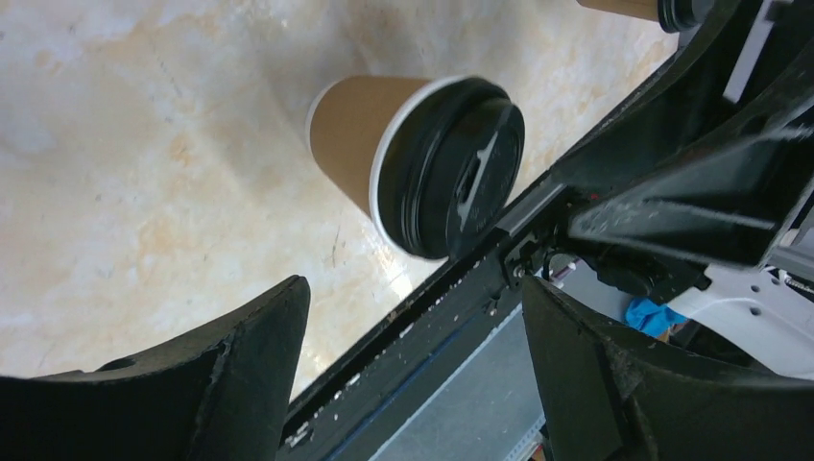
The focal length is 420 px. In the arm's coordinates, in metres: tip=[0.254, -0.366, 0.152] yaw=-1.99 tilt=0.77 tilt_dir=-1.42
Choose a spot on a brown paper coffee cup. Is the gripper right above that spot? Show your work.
Brown paper coffee cup: at (357, 106)
Spot straight below the gripper: (269, 181)
Error right in the picture ~ 0.029 m
Error up in the picture ~ 0.048 m
Picture right, in the arm's axes = (cos(yaw), sin(yaw)) = (cos(-1.99), sin(-1.99)) = (-0.407, -0.913)
Picture up, in the arm's axes = (-sin(yaw), cos(yaw)) = (0.913, -0.407)
Move = error right * picture right + error up * picture up = 0.029 * (-0.407, -0.913) + 0.048 * (0.913, -0.407) = (0.032, -0.046) m
New position = tip + move = (0.254, -0.366) + (0.032, -0.046) = (0.286, -0.412) m
Distance to move = sqrt(0.032**2 + (-0.046)**2) = 0.056 m
Lined up (within 0.02 m)? 0.056 >= 0.02, so no
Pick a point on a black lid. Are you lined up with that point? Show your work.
Black lid: at (450, 165)
Spot straight below the gripper: (269, 181)
Error right in the picture ~ 0.033 m
Error up in the picture ~ 0.033 m
Picture right, in the arm's axes = (cos(yaw), sin(yaw)) = (cos(-1.99), sin(-1.99)) = (-0.407, -0.913)
Picture up, in the arm's axes = (-sin(yaw), cos(yaw)) = (0.913, -0.407)
Move = error right * picture right + error up * picture up = 0.033 * (-0.407, -0.913) + 0.033 * (0.913, -0.407) = (0.017, -0.044) m
New position = tip + move = (0.254, -0.366) + (0.017, -0.044) = (0.271, -0.410) m
Distance to move = sqrt(0.017**2 + (-0.044)**2) = 0.047 m
Lined up (within 0.02 m)? 0.047 >= 0.02, so no
